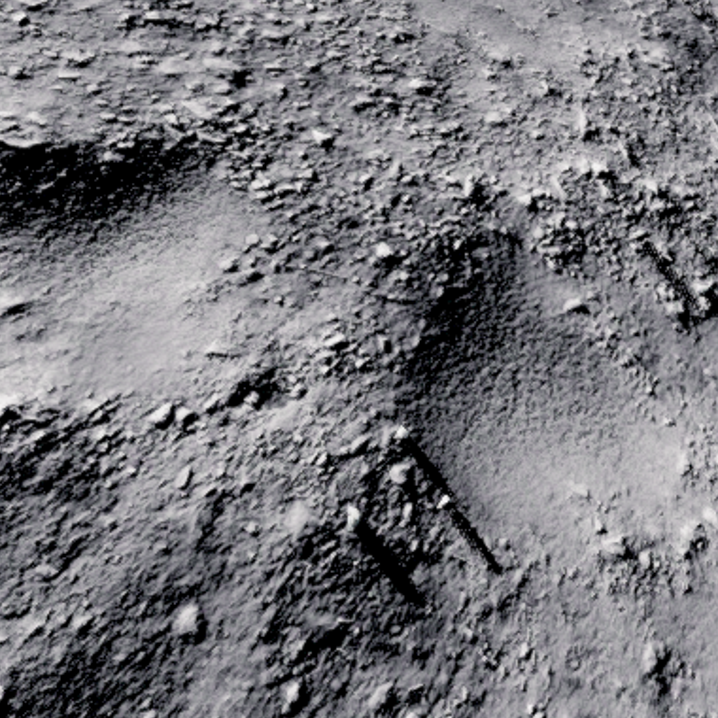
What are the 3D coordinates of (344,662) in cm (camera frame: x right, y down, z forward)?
(-2, 62, 135)

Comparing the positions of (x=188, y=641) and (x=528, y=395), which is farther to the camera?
(x=528, y=395)

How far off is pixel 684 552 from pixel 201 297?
153 centimetres

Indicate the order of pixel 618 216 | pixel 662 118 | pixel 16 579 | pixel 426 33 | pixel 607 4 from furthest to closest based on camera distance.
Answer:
pixel 607 4, pixel 662 118, pixel 426 33, pixel 618 216, pixel 16 579

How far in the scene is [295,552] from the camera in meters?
1.42

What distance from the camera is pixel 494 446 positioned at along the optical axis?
5.57ft

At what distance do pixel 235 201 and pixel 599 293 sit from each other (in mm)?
1320

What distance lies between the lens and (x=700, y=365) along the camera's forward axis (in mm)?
2123

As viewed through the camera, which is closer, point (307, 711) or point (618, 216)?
point (307, 711)

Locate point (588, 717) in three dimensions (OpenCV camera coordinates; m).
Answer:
(0.53, 0.81, 1.45)

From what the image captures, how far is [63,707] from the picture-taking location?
3.93ft

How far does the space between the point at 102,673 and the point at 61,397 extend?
55 cm

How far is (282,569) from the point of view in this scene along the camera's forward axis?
1.40 meters

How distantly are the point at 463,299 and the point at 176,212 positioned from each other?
2.96ft

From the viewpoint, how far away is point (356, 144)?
2.11 metres

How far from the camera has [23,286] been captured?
1515 millimetres

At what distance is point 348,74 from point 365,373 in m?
1.32

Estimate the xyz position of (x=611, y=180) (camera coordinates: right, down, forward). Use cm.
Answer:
(113, -80, 253)

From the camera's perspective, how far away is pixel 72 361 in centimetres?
147

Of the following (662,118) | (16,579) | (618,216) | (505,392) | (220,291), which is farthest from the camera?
(662,118)

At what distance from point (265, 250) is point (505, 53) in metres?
1.84

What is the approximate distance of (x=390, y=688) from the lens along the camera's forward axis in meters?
1.36

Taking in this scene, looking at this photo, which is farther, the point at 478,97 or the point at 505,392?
the point at 478,97
